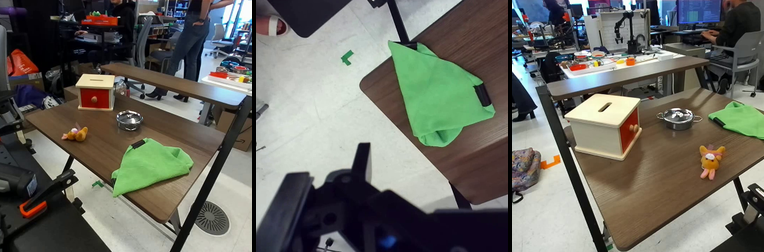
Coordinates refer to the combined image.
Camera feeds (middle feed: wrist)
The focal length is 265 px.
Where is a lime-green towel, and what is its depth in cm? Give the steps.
Pixel: (439, 96)
Edges: (402, 97), (476, 76)
Size in the image = √((476 − 402)² + (97 − 76)²) = 77 px
Physical size ≈ 15.1 cm
Distance = focal length × physical size ÷ size in the image = 265 × 15.1 ÷ 77 = 52.0 cm
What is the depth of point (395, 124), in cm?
60.3
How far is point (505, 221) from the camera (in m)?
0.091
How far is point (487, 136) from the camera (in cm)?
57.7
